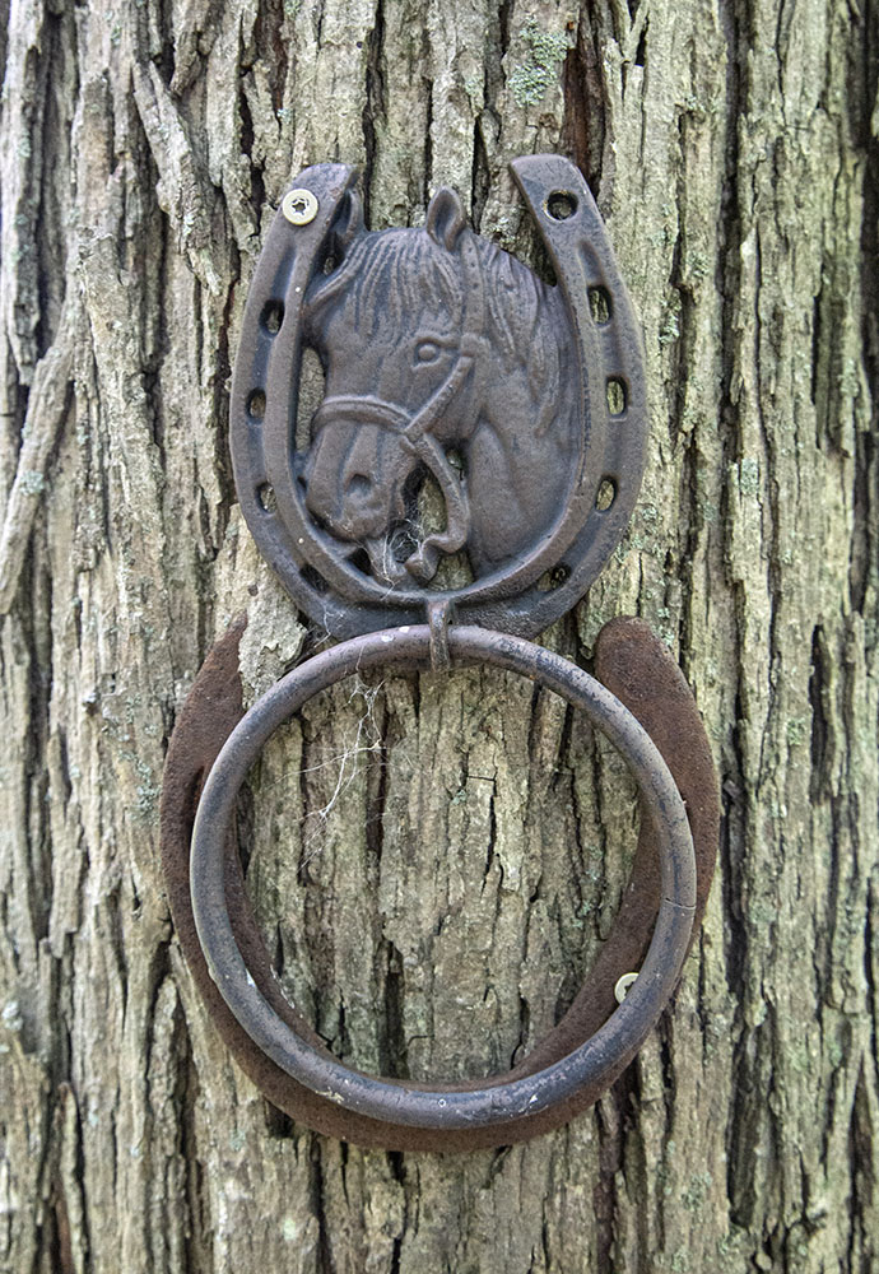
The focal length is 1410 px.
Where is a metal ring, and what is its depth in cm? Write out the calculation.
Position in the image: (412, 1096)
Opposite edges: (236, 729), (641, 1042)
Size in the image = √((641 − 236)² + (1042 − 729)²) = 512 px
Real size ≈ 12.1 cm
Distance from the camera = focal length × real size ÷ size in the image = 1410 × 12.1 ÷ 512 = 33.3 cm
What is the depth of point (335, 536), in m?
0.345
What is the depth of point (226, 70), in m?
0.351
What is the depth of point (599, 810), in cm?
35.5
